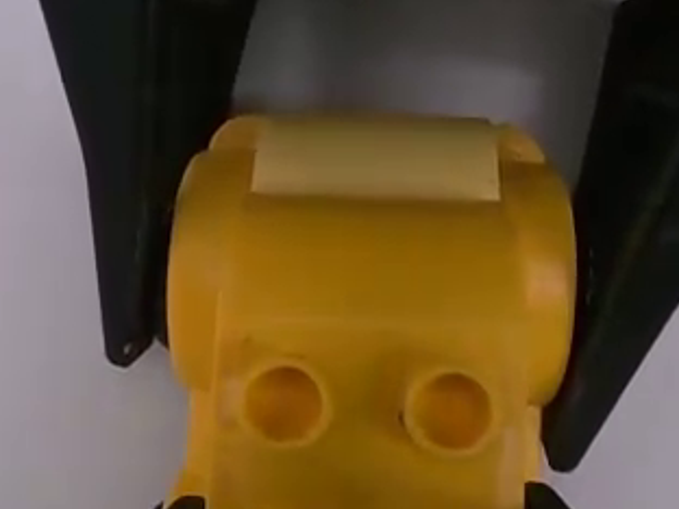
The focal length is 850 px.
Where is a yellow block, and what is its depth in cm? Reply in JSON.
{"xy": [371, 270], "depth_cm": 8.8}
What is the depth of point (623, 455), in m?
0.14
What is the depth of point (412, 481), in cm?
8.3
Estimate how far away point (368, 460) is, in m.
0.08
